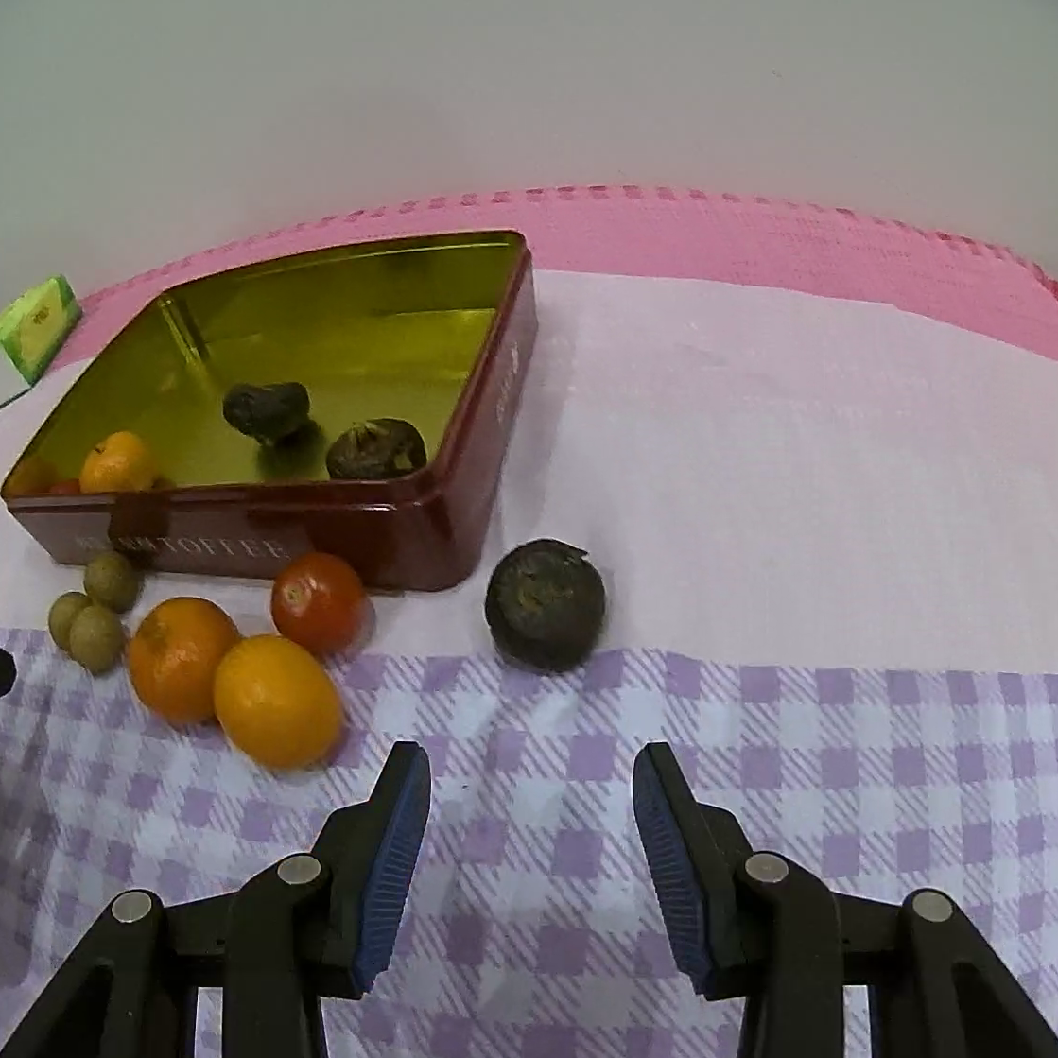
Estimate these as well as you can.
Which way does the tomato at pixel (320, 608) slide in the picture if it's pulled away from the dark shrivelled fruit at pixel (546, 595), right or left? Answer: left
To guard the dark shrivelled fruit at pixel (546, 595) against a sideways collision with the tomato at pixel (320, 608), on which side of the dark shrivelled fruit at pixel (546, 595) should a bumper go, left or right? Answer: left
